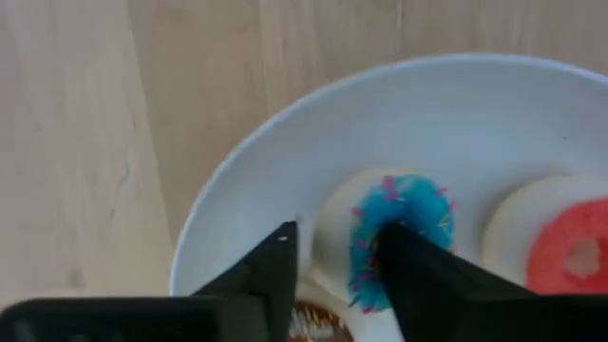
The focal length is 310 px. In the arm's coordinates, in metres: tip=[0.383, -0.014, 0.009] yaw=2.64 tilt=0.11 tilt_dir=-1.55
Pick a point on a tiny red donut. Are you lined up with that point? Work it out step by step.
Tiny red donut: at (570, 252)
Going straight down, the gripper lands at: (334, 227)
Gap right in the image ~ 0.077 m
Gap up in the image ~ -0.005 m
Image right, in the arm's axes = (cos(yaw), sin(yaw)) = (cos(2.64), sin(2.64)) = (-0.877, 0.481)
Image up, in the arm's axes = (-sin(yaw), cos(yaw)) = (-0.481, -0.877)
Move = gap right * image right + gap up * image up = 0.077 * (-0.877, 0.481) + (-0.005) * (-0.481, -0.877) = (-0.065, 0.041) m
New position = tip + move = (0.383, -0.014) + (-0.065, 0.041) = (0.318, 0.027) m
Length of the move = sqrt((-0.065)**2 + 0.041**2) = 0.077 m
Lined up (within 0.02 m)? 0.077 >= 0.02, so no
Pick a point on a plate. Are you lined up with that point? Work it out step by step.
Plate: at (284, 142)
Going straight down, the gripper lands at: (334, 227)
Gap right in the image ~ -0.018 m
Gap up in the image ~ 0.029 m
Image right, in the arm's axes = (cos(yaw), sin(yaw)) = (cos(2.64), sin(2.64)) = (-0.877, 0.481)
Image up, in the arm's axes = (-sin(yaw), cos(yaw)) = (-0.481, -0.877)
Move = gap right * image right + gap up * image up = -0.018 * (-0.877, 0.481) + 0.029 * (-0.481, -0.877) = (0.002, -0.034) m
New position = tip + move = (0.383, -0.014) + (0.002, -0.034) = (0.385, -0.048) m
Length of the move = sqrt(0.002**2 + (-0.034)**2) = 0.034 m
Lined up (within 0.02 m)? 0.034 >= 0.02, so no
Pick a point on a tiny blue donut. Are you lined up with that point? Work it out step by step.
Tiny blue donut: at (404, 205)
Going straight down, the gripper lands at: (334, 227)
Gap right in the image ~ 0.022 m
Gap up in the image ~ 0.010 m
Image right, in the arm's axes = (cos(yaw), sin(yaw)) = (cos(2.64), sin(2.64)) = (-0.877, 0.481)
Image up, in the arm's axes = (-sin(yaw), cos(yaw)) = (-0.481, -0.877)
Move = gap right * image right + gap up * image up = 0.022 * (-0.877, 0.481) + 0.010 * (-0.481, -0.877) = (-0.024, 0.002) m
New position = tip + move = (0.383, -0.014) + (-0.024, 0.002) = (0.359, -0.012) m
Length of the move = sqrt((-0.024)**2 + 0.002**2) = 0.024 m
Lined up (within 0.02 m)? 0.024 >= 0.02, so no
